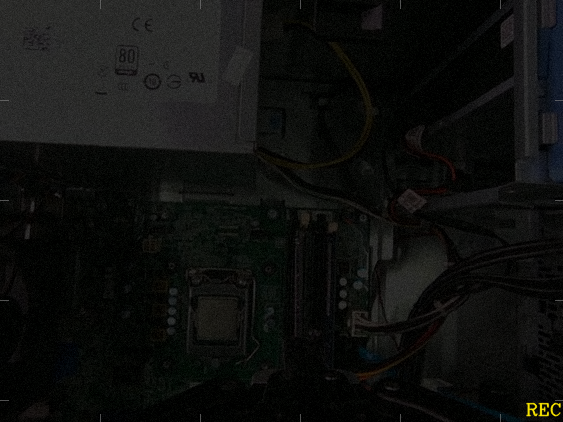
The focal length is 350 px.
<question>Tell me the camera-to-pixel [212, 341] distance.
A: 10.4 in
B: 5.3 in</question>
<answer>A</answer>
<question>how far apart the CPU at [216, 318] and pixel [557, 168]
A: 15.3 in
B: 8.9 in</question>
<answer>B</answer>
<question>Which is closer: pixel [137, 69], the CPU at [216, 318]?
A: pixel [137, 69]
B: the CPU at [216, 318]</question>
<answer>A</answer>
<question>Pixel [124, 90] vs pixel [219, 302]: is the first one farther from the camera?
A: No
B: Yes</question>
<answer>A</answer>
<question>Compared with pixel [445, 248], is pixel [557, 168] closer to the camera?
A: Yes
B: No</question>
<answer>A</answer>
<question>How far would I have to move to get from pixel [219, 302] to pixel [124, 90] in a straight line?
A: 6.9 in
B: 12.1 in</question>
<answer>A</answer>
